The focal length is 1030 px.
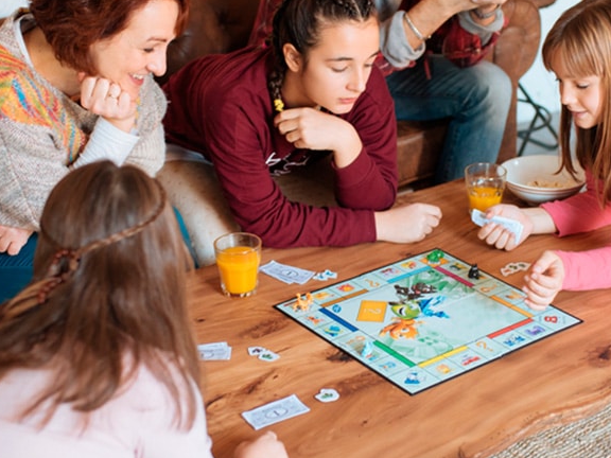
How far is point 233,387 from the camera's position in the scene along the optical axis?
1691mm

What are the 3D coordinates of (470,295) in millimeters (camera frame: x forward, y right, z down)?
(1953, 313, 126)

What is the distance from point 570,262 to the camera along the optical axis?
1.93m

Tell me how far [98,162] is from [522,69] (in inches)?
88.9

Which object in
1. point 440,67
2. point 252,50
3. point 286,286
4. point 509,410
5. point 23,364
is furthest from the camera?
point 440,67

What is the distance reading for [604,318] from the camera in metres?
1.87

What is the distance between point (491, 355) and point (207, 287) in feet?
1.91

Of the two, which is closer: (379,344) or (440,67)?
(379,344)

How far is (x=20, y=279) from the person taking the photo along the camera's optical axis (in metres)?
2.20

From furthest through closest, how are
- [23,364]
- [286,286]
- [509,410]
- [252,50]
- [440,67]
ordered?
[440,67]
[252,50]
[286,286]
[509,410]
[23,364]

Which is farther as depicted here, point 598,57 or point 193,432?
point 598,57

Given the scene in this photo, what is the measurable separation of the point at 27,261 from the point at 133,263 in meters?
1.02

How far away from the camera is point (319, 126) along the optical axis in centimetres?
224

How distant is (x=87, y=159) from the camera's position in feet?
7.15

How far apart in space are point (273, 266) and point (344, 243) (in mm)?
169

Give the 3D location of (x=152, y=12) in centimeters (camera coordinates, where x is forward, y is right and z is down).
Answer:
(209, -31, -44)

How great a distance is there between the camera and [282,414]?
162cm

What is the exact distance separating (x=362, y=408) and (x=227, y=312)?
1.31ft

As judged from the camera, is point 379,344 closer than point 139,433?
No

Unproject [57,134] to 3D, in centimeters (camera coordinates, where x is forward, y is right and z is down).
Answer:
(216, -52, -20)

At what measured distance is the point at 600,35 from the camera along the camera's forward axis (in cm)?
201

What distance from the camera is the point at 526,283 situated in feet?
6.39

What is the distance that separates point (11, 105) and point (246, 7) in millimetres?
1258
